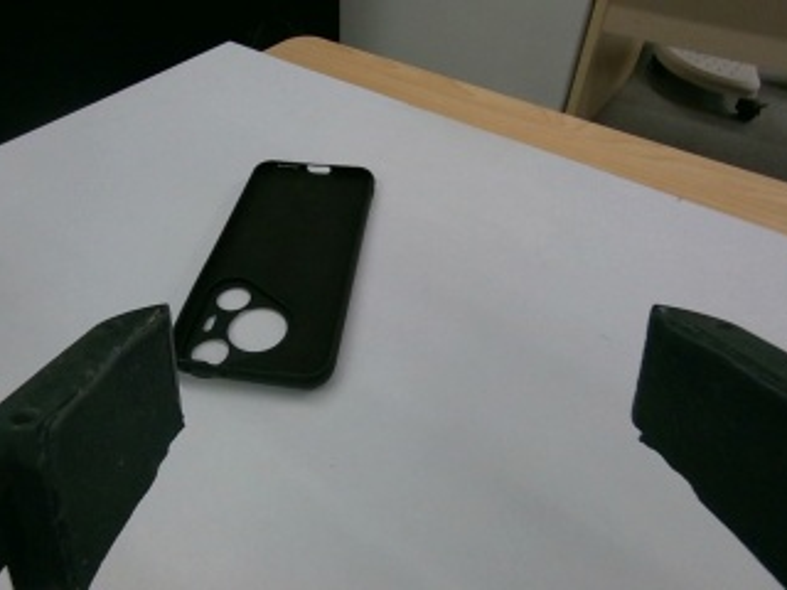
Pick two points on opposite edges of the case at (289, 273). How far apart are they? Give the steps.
Actual span ~ 8.2 cm
Edges: (209, 256), (351, 287)
Span in the image = sqrt((351 - 209)**2 + (287 - 256)**2) = 145 px
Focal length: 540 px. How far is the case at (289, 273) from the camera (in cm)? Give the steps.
Depth = focal length * actual span / span in the image = 540 * 8.2 / 145 = 30.5 cm
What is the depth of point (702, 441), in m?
0.083
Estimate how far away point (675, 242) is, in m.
0.302
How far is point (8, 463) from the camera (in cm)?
6.1
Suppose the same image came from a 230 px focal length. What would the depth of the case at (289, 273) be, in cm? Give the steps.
Depth = focal length * actual span / span in the image = 230 * 8.2 / 145 = 13.0 cm
